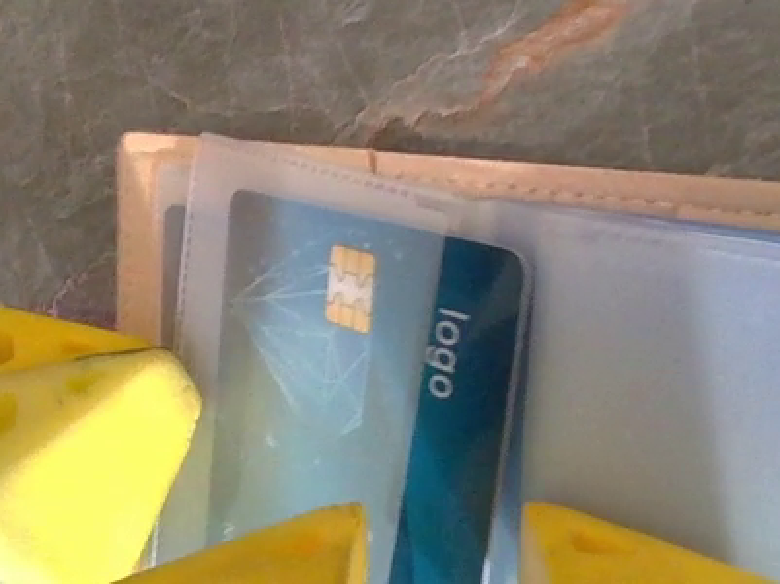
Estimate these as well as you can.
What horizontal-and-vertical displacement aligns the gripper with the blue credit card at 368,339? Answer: Left by 1.1 centimeters; up by 1.6 centimeters
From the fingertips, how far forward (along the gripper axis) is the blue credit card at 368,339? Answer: 2.1 centimeters
